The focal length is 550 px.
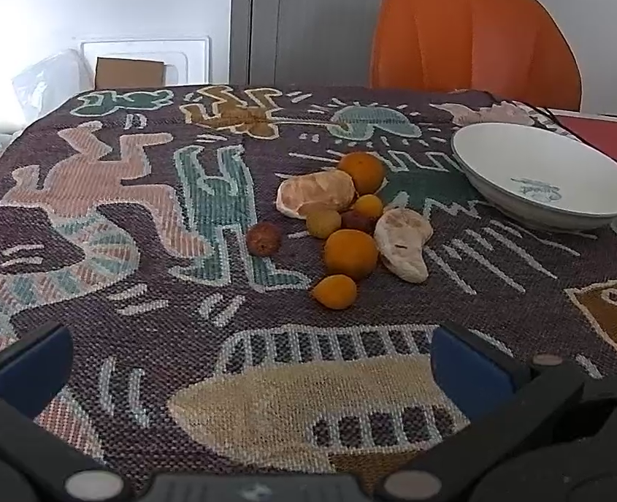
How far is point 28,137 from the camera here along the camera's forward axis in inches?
21.39

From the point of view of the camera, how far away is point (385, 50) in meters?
0.921

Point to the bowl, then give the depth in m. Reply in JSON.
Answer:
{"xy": [546, 177], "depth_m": 0.551}

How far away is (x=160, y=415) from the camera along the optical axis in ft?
0.891

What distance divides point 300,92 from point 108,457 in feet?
1.920

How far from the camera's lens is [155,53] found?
1.757m

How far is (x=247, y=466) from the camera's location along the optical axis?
252 millimetres

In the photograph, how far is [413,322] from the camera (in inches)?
13.91

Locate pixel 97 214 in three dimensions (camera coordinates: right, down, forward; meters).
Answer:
(-0.172, -0.028, 0.420)

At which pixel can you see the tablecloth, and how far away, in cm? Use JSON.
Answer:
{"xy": [130, 294], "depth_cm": 34.2}

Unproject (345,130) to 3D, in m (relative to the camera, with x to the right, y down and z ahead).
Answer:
(0.044, -0.138, 0.616)

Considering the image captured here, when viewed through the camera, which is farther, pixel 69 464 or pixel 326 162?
pixel 326 162

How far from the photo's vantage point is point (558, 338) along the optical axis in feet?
1.139

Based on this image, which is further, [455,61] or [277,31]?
[277,31]

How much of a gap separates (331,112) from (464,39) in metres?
0.533

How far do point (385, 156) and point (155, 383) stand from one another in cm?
36.5

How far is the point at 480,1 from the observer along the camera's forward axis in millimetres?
1007

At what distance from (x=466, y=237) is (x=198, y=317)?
0.233m

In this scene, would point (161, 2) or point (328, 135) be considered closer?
point (328, 135)
